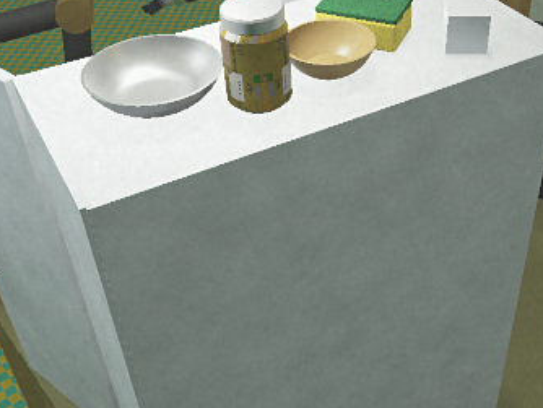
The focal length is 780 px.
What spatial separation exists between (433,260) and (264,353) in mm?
223

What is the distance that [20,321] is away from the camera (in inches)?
48.64

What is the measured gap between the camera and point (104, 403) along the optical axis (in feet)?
3.817

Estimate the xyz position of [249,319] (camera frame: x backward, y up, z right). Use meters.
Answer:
(-0.798, -0.118, -0.022)

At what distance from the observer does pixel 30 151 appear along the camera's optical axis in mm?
854

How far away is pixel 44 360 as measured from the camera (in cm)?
126.1

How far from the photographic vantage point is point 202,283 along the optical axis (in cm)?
73.8

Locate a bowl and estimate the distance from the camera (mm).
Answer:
(330, 47), 795 mm

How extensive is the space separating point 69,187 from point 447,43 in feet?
1.298

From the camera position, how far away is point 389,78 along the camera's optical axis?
0.757 metres

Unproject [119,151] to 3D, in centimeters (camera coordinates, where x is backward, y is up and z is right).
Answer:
(-69.1, 4.5, -13.2)

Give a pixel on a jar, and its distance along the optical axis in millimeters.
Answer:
[256, 52], 677 millimeters

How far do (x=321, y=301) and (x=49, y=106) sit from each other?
0.339m

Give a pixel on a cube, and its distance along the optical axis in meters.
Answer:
(465, 25), 0.764 meters

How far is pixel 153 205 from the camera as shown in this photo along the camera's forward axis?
2.164 ft

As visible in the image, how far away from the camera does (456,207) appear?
2.799 ft
